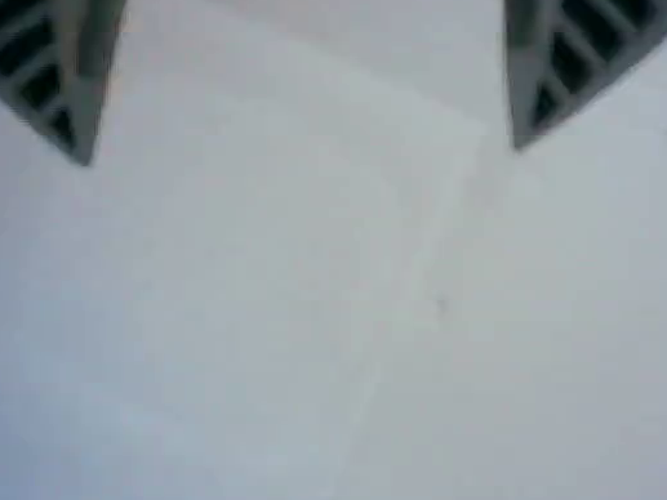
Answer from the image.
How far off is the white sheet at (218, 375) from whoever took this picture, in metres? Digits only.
0.203
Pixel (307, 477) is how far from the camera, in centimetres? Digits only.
20.0
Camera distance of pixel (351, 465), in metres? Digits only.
0.199
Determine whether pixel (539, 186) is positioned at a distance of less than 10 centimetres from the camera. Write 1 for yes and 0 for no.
0
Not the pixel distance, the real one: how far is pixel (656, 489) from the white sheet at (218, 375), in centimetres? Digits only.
14.6
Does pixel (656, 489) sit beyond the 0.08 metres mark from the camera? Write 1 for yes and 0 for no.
1
